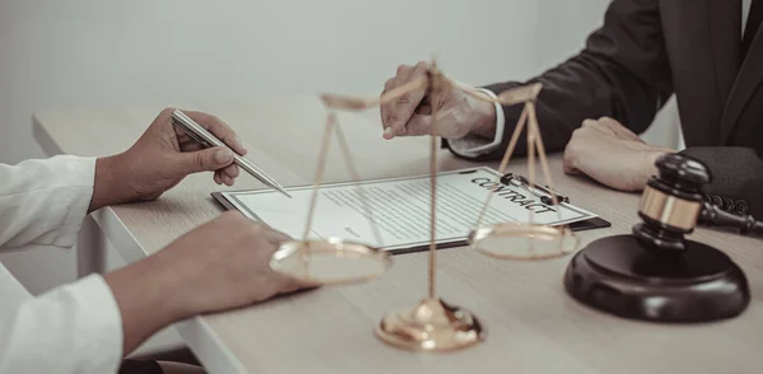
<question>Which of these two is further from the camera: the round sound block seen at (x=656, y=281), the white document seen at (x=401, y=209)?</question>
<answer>The white document.</answer>
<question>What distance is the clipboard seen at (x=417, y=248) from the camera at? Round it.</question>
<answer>~126 cm.</answer>
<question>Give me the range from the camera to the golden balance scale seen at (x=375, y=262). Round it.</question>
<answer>~107 cm.</answer>
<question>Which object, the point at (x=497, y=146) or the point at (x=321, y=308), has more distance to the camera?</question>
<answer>The point at (x=497, y=146).</answer>
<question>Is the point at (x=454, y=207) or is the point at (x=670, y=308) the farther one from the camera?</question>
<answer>The point at (x=454, y=207).</answer>
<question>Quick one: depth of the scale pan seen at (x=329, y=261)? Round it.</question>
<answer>~108 cm.</answer>
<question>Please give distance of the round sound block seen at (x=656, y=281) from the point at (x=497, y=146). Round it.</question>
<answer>~46 cm.</answer>
